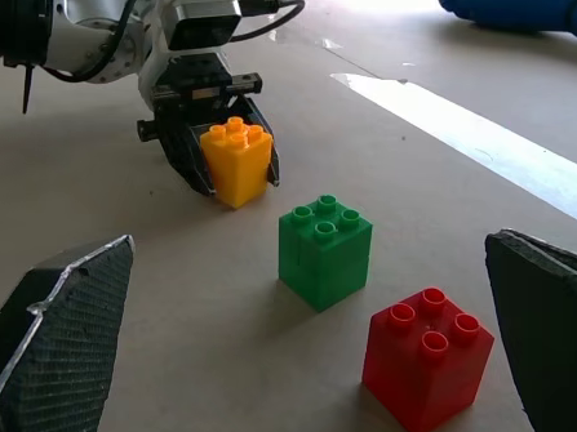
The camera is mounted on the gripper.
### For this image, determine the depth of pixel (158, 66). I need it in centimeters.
approx. 32 centimeters

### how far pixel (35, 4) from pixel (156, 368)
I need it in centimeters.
approx. 26 centimeters

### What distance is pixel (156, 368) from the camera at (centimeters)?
approx. 21 centimeters

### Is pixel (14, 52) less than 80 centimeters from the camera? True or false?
true

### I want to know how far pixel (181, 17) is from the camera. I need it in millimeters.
approx. 281 millimeters

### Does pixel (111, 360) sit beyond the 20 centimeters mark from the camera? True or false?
false

